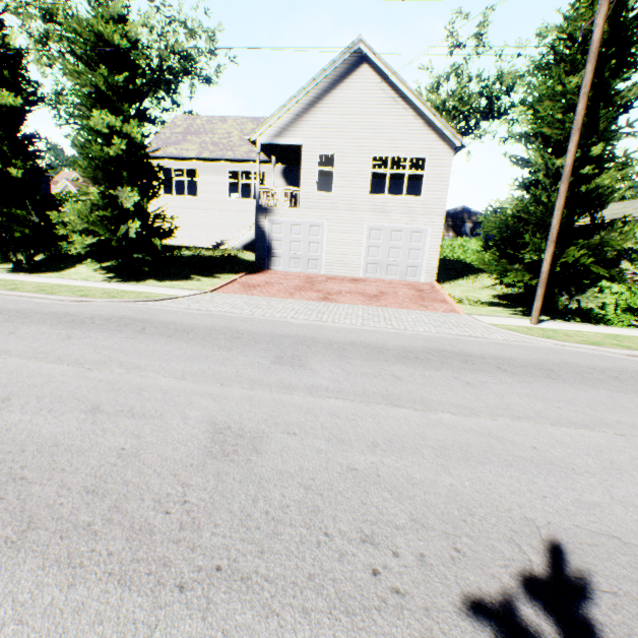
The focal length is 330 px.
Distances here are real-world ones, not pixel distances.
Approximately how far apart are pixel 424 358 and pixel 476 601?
5.04m

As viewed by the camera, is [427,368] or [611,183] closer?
[427,368]

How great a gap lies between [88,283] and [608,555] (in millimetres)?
15818

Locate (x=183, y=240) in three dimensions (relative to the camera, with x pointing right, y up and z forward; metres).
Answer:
(-10.18, 5.92, 24.42)

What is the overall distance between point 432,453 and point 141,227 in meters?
14.6

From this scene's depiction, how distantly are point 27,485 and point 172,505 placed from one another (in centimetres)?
138

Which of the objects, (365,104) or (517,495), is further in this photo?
(365,104)

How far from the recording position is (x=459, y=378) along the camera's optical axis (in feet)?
19.8

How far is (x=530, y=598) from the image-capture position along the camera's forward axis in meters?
2.26

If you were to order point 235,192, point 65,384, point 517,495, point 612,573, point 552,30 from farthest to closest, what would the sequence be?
point 235,192
point 552,30
point 65,384
point 517,495
point 612,573

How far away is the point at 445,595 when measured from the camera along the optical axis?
2.24 m

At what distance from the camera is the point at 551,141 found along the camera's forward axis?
11.7 metres

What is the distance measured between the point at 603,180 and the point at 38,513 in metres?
14.6

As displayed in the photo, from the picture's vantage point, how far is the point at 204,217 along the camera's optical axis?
23814mm

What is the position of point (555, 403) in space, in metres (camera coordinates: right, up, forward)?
(3.82, -1.37, 5.25)

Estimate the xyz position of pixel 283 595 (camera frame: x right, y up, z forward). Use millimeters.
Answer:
(-234, -1855, 2180)

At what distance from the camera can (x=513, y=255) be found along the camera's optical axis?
13.2 meters

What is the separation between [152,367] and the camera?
565cm

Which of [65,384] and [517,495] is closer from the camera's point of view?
[517,495]

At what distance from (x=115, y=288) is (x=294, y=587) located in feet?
43.0

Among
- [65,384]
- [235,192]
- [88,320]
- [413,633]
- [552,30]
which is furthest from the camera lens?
[235,192]

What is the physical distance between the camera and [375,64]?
51.2ft

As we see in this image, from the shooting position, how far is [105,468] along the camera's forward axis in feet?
10.6
